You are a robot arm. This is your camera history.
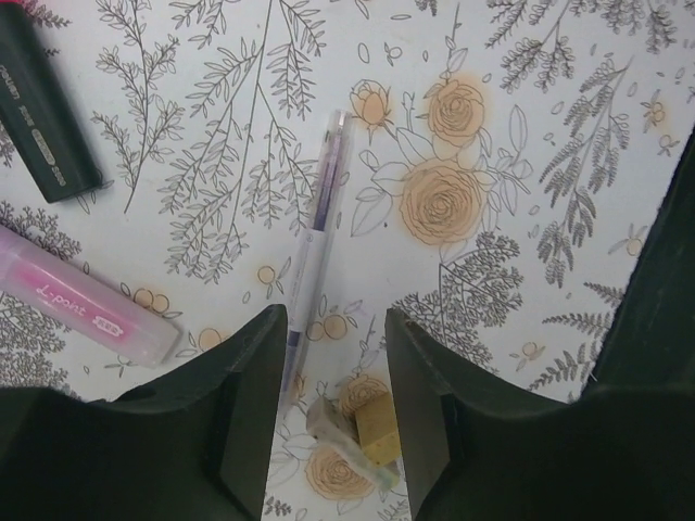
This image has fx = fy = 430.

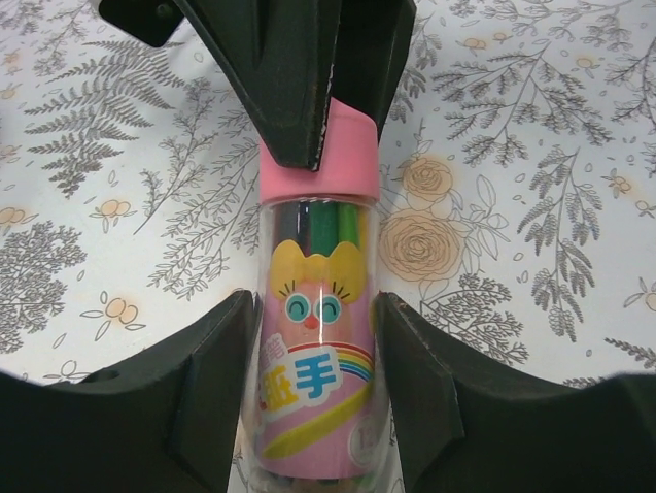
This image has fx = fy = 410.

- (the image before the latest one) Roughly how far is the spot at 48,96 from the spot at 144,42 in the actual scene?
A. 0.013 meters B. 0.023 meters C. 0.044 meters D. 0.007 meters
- C.
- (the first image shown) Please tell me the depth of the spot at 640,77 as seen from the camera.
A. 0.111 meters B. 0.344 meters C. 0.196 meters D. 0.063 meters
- C.
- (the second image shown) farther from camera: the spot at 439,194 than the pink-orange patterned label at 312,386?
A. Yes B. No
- A.
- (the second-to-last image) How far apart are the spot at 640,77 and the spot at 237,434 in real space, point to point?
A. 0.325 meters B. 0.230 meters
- B.
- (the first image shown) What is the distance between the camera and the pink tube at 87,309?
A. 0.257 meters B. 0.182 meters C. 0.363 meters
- B.
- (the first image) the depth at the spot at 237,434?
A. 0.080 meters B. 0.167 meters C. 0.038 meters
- A.
